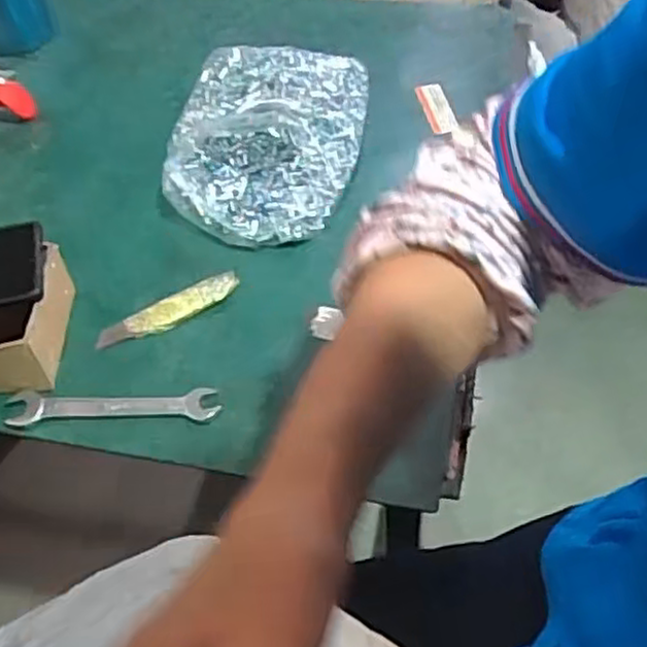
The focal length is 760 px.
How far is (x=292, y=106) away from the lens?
660 mm

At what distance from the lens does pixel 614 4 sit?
1160 mm

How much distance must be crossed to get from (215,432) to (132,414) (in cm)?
5.7

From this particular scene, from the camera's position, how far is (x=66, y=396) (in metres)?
0.51

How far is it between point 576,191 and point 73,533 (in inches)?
43.48

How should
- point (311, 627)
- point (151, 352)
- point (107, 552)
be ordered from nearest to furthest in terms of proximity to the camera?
1. point (311, 627)
2. point (151, 352)
3. point (107, 552)

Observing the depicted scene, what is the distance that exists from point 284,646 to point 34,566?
1088 mm

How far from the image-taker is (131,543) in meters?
1.22

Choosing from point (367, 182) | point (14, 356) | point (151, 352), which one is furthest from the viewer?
point (367, 182)

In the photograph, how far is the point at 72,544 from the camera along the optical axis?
1.20 metres

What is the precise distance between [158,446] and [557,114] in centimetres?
31.9

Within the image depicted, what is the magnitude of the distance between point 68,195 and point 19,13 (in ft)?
0.68

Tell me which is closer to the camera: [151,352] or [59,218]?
[151,352]

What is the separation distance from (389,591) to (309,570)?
33.9cm

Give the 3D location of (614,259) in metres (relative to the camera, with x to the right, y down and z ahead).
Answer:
(0.121, -0.027, 0.312)

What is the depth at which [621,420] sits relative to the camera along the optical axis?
135.4cm

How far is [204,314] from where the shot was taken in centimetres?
55.5

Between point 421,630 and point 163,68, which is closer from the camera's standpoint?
point 421,630

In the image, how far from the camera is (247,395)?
1.691ft

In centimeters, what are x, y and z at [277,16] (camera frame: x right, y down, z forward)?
(-4.7, -31.9, 79.5)

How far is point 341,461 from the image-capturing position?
0.26m

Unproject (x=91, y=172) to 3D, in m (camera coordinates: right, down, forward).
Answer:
(-0.199, -0.129, 0.659)
